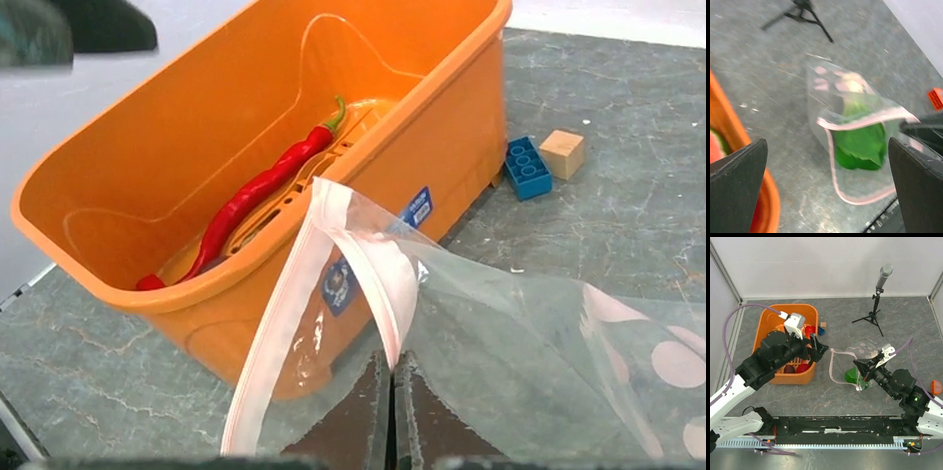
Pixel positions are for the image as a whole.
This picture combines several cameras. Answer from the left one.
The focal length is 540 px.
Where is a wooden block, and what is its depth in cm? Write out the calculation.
Pixel: (561, 153)
Edge pixels: (548, 136), (580, 167)
Span in pixels = sqrt((580 - 548)**2 + (167 - 136)**2) = 45 px
Physical span ~ 4.1 cm
Depth = focal length * physical span / span in pixels = 540 * 4.1 / 45 = 49.2 cm
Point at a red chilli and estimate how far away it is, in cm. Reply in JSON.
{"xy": [260, 187], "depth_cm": 55.2}
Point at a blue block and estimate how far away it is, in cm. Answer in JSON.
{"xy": [525, 168], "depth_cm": 48.8}
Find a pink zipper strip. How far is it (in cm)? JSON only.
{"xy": [366, 268], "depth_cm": 14.6}
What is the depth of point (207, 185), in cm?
54.0
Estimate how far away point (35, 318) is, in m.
0.584
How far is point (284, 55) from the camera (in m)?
0.556
